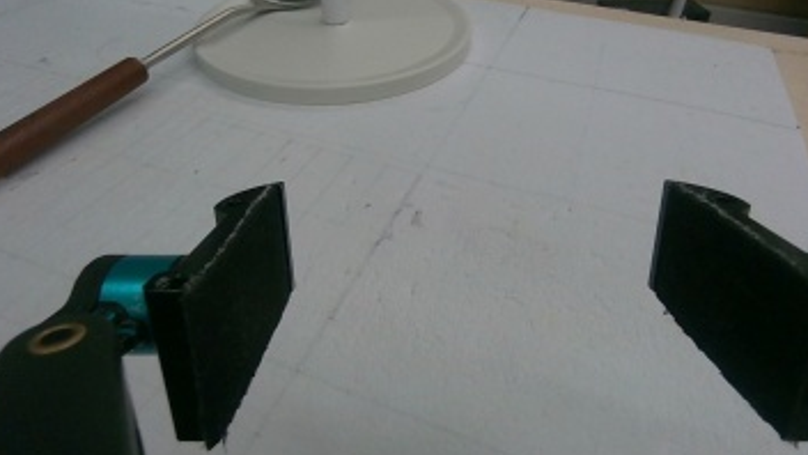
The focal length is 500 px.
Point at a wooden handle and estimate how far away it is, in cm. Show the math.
Pixel: (10, 150)
Opposite edges: (27, 114), (47, 148)
Size in pixels = sqrt((47 - 27)**2 + (148 - 114)**2) = 39 px
Real size ~ 1.9 cm
Depth = focal length * real size / size in pixels = 500 * 1.9 / 39 = 24.4 cm
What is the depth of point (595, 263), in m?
0.216
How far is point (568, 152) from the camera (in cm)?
27.7
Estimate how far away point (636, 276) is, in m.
0.210
